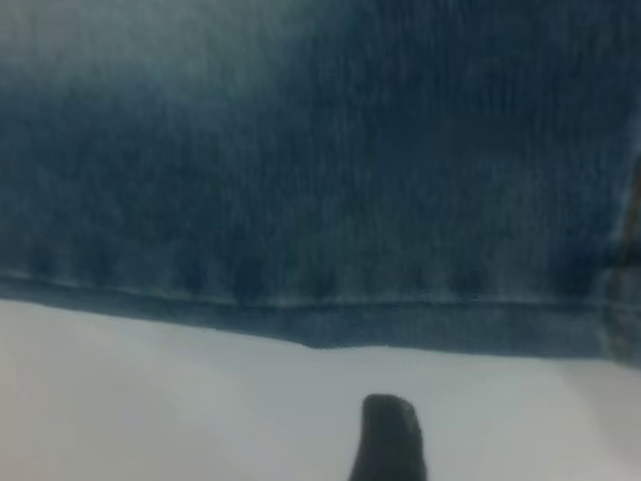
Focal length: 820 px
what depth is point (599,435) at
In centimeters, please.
That's 18.3 cm.
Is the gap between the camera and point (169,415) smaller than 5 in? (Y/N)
N
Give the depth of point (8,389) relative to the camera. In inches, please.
It's about 10.5 in away.
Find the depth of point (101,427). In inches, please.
Point (101,427) sits about 9.8 in away.
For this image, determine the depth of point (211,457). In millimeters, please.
Looks like 232 mm.
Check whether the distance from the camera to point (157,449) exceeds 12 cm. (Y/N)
Y
